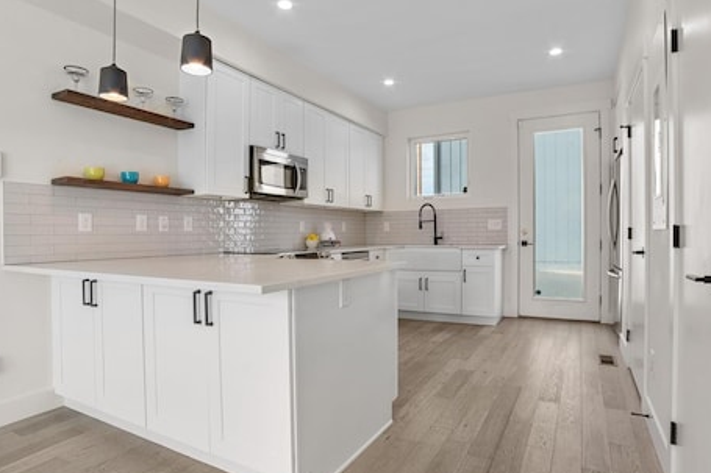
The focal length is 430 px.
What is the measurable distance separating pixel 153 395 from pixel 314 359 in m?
0.89

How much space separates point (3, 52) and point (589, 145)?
17.3 ft

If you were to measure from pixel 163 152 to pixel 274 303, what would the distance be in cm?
219

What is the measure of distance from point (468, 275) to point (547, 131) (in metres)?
1.99

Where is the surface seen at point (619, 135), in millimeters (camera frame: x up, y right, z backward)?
(899, 2329, -3708)

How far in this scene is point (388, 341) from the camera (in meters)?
2.43

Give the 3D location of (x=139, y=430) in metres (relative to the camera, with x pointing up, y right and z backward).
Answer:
(-0.99, -1.11, -2.36)

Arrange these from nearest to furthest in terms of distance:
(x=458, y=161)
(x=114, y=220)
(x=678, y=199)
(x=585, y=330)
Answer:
(x=678, y=199)
(x=114, y=220)
(x=585, y=330)
(x=458, y=161)

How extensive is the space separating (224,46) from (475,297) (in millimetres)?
3588

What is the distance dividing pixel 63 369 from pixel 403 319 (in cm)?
354

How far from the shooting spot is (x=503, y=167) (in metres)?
5.32

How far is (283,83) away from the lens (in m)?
4.05

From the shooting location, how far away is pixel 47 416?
2.68 meters

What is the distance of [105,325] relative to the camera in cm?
237

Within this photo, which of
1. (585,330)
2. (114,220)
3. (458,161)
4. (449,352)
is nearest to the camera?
(114,220)

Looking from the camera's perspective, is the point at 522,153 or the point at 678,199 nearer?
the point at 678,199

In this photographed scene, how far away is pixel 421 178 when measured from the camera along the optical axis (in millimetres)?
5998

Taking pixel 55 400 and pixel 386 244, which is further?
pixel 386 244

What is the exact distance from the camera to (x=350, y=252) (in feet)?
15.8

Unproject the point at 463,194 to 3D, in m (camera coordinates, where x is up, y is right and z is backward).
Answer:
(0.56, 1.42, -5.62)

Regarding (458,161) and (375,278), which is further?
(458,161)

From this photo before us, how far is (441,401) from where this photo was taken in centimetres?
274

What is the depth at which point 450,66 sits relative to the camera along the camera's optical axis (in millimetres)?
4356
